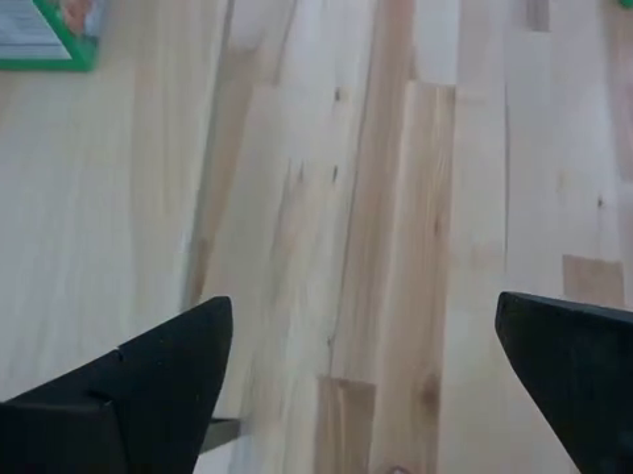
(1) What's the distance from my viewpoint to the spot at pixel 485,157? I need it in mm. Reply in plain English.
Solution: The spot at pixel 485,157 lies at roughly 356 millimetres from the camera.
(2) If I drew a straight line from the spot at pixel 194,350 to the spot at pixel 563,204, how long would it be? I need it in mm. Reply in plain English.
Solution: The distance of the spot at pixel 194,350 from the spot at pixel 563,204 is about 345 millimetres.
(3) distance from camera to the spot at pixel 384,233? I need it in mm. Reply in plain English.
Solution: Relative to the camera, the spot at pixel 384,233 sits at a depth of 329 millimetres.
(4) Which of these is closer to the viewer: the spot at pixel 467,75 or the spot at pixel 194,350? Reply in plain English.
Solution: Out of the spot at pixel 467,75 and the spot at pixel 194,350, closest to the camera is the spot at pixel 194,350.
